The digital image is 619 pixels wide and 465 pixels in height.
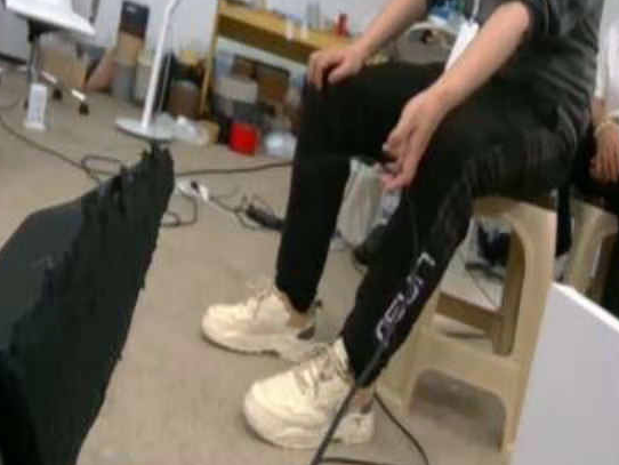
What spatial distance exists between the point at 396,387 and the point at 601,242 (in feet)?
3.650

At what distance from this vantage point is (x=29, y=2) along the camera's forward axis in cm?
313.2

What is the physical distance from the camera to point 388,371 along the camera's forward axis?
51.83 inches

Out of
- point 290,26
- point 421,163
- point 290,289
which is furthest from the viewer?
point 290,26

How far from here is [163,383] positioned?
3.800 ft

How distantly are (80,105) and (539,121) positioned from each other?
9.900 feet

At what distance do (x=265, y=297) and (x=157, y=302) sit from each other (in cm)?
29.7

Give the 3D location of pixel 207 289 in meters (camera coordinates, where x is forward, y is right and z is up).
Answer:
(1.628, -0.288, -0.117)

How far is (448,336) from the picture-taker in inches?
50.50

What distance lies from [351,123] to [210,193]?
55.09 inches

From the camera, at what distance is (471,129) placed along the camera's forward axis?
40.08 inches

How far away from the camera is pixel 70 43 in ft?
12.900

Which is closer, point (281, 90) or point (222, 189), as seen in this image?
point (222, 189)

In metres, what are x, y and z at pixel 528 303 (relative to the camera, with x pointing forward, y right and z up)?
(1.245, 0.500, -0.120)

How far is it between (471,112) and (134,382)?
0.767m

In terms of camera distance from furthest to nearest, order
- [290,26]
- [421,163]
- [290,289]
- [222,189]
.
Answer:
[290,26], [222,189], [290,289], [421,163]

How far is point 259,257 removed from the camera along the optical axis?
1997mm

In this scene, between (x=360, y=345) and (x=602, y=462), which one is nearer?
(x=602, y=462)

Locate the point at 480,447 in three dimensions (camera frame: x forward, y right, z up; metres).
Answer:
(1.254, 0.385, -0.361)

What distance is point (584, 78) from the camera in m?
1.178

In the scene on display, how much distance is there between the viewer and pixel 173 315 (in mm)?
1430

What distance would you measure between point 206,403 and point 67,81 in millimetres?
3378

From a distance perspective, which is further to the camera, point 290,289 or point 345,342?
point 290,289
